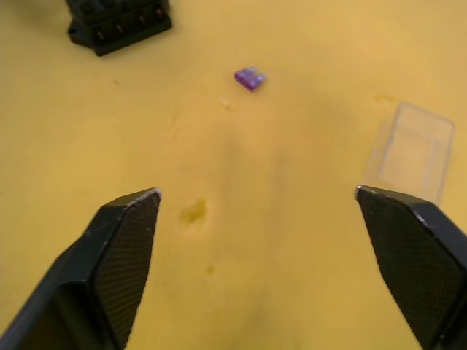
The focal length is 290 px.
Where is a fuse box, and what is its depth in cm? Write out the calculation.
Pixel: (119, 22)
Endpoints: (68, 28), (171, 28)
Apparent size = 171 - 68 = 103 px
True size ≈ 7.6 cm
Distance from the camera = focal length * true size / apparent size = 290 * 7.6 / 103 = 21.4 cm
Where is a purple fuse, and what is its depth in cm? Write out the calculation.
Pixel: (249, 78)
Endpoints: (240, 70), (260, 85)
Apparent size = sqrt((260 - 240)^2 + (85 - 70)^2) = 25 px
True size ≈ 1.9 cm
Distance from the camera = focal length * true size / apparent size = 290 * 1.9 / 25 = 22.0 cm
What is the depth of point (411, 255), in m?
0.07
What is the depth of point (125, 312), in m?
0.07
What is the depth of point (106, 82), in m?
0.20
